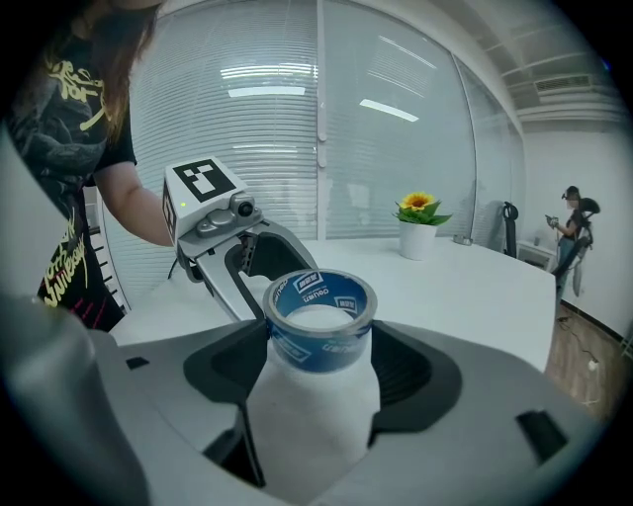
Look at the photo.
The roll near 318,342 is how far from the camera? Roughly is fine.
Answer: Depth: 9 centimetres.
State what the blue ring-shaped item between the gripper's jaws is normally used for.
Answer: It is normally used for sticking things together or sealing packages.
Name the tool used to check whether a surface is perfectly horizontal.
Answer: A spirit level.
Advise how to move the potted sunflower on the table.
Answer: Hold it by the pot and keep it upright.
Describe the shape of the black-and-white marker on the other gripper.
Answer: The marker is square.
